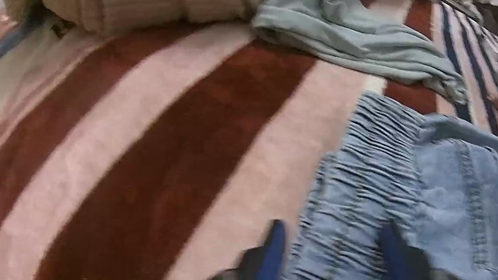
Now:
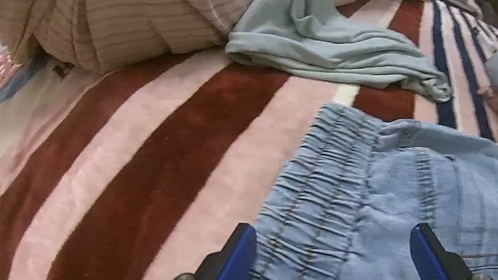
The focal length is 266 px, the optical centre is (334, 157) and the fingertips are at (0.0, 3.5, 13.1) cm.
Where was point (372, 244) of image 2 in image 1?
[430, 243]
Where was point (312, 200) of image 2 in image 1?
[372, 198]
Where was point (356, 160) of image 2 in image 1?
[401, 153]
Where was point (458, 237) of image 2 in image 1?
out of view
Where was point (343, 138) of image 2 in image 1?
[386, 128]
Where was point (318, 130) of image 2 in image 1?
[362, 118]
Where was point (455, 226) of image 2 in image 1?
out of view
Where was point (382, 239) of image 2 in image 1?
[438, 236]
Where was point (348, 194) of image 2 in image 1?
[404, 190]
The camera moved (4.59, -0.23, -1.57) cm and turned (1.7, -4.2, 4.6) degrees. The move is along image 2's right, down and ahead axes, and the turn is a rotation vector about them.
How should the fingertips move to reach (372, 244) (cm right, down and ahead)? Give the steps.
Match in image 1: (430, 243)
Lens distortion: too large to triangulate
Depth by eye ≈ 14.3 cm
Right of the camera ≈ 2.2 cm
Down from the camera ≈ 4.9 cm
From the fingertips = (right, down, depth) - fingertips = (2.2, 4.9, 14.3) - (0.0, 3.5, 13.1) = (2.2, 1.4, 1.2) cm
Between the fingers? maybe
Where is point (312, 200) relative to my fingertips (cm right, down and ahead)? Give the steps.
Match in image 1: (372, 198)
Lens distortion: small
Without the rotation = (372, 198) rotated by (-1.7, 4.2, -4.6) degrees = (396, 203)
Shift in x = 396 - 312 = 84 px
Pixels from centre = 396 - 334 = 62 px
Depth = (focal length × move right - pixels from centre × move ahead) / shift = (266 × 4.59 - 62 × (-1.57)) / 84 = (1220.94 - (-97.34)) / 84 = 1318.28 / 84 = 15.7 cm
Right of the camera = (x - centre x) × depth / focal length = (312 - 334) × 15.7 / 266 = -1.3 cm
Down from the camera = (y - centre y) × depth / focal length = (200 - 157) × 15.7 / 266 = 2.5 cm
From the fingertips = (right, down, depth) - fingertips = (-1.3, 2.5, 15.7) - (0.0, 3.5, 13.1) = (-1.3, -1.0, 2.6) cm
Between the fingers? no
